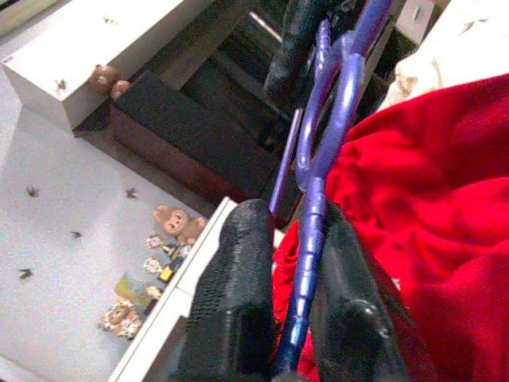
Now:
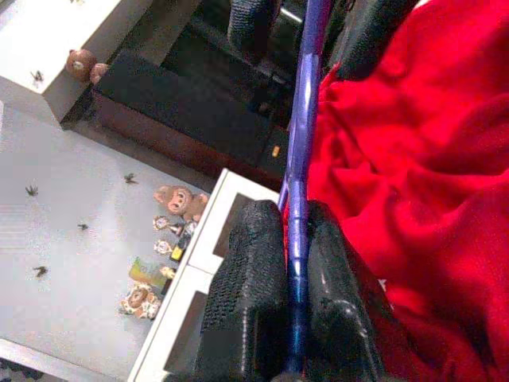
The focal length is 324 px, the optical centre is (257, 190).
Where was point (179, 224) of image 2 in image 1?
[172, 245]
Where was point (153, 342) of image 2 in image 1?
[128, 363]
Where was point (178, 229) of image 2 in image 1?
[171, 250]
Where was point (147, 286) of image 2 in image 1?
[130, 304]
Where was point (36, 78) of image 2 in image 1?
[59, 86]
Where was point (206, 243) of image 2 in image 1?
[197, 267]
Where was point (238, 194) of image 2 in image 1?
hidden
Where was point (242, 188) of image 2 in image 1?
hidden
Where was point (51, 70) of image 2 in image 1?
[75, 81]
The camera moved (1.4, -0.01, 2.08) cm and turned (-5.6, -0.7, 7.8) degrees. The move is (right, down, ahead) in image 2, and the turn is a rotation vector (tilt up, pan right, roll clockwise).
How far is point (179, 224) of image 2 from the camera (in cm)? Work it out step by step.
Match in image 1: (172, 245)
Lens distortion: small
Corrected for the turn = (172, 245) rotated by (5.6, 0.7, -7.8) degrees = (183, 223)
Shift in x = 183 - 179 = 4 px, too small to triangulate
Depth ≈ 134.5 cm
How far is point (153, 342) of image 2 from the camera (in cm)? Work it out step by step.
Match in image 1: (128, 363)
Lens distortion: small
Corrected for the turn = (128, 363) rotated by (5.6, 0.7, -7.8) degrees = (160, 338)
Shift in x = 160 - 153 = 7 px, too small to triangulate
Depth ≈ 91.7 cm
